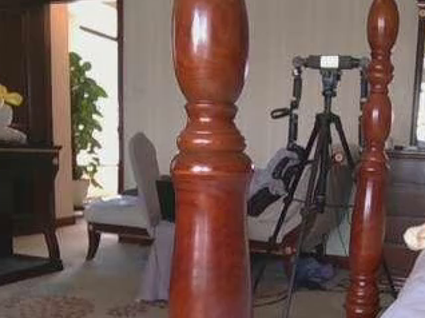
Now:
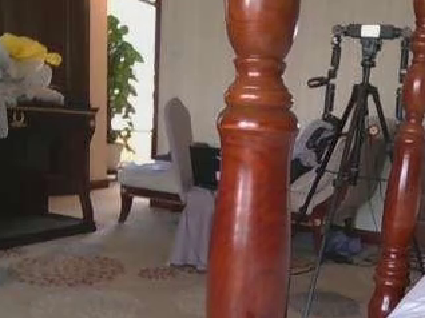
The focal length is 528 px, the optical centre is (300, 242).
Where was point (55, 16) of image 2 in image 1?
[15, 55]
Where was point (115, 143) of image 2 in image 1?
[81, 179]
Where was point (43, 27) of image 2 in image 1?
[3, 67]
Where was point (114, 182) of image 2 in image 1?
[81, 218]
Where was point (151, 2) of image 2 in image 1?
[113, 38]
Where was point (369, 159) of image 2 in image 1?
[335, 186]
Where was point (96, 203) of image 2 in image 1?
[63, 241]
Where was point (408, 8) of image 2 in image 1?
[364, 40]
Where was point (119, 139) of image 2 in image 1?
[85, 175]
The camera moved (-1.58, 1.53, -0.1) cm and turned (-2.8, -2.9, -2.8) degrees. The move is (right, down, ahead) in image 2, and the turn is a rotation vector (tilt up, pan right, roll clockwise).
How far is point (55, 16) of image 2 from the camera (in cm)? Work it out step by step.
In image 1: (15, 55)
Lens distortion: small
Corrected for the turn = (15, 55) rotated by (2.8, 2.9, 2.8) degrees = (54, 18)
Shift in y = 18 − 16 = 2 px, too small to triangulate
Estimated depth ≈ 438.2 cm
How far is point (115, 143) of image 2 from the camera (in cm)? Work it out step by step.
In image 1: (81, 179)
Lens distortion: small
Corrected for the turn = (81, 179) rotated by (2.8, 2.9, 2.8) degrees = (114, 144)
Shift in x = 114 − 115 = -1 px, too small to triangulate
Estimated depth ≈ 550.6 cm
